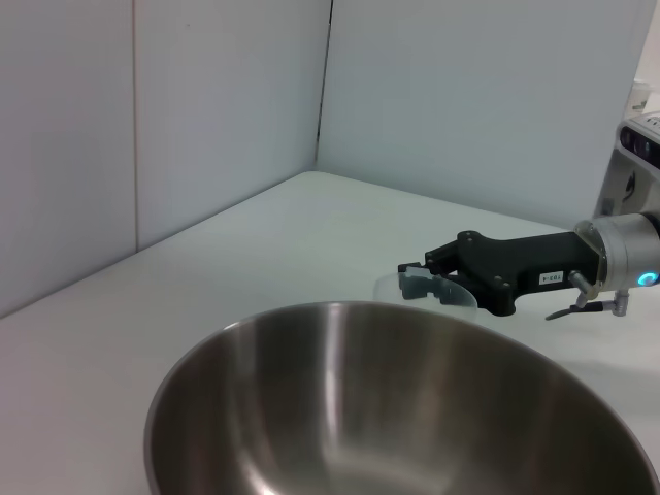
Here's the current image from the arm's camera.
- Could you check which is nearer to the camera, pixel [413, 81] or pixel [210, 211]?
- pixel [210, 211]
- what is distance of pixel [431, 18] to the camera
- 0.815 meters
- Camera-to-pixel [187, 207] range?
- 0.682 meters
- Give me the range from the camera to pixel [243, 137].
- 0.752 meters
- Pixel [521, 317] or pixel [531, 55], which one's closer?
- pixel [521, 317]
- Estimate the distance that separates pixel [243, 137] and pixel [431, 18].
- 0.293 meters
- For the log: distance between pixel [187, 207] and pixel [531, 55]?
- 0.457 meters
